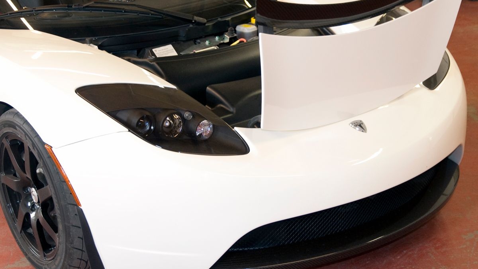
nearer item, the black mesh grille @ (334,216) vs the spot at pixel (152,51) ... black mesh grille @ (334,216)
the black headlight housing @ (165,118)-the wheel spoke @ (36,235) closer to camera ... black headlight housing
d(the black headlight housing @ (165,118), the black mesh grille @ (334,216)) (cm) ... 67
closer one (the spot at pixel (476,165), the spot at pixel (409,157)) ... spot at pixel (409,157)
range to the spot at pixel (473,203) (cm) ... 317
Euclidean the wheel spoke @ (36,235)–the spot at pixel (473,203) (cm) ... 179
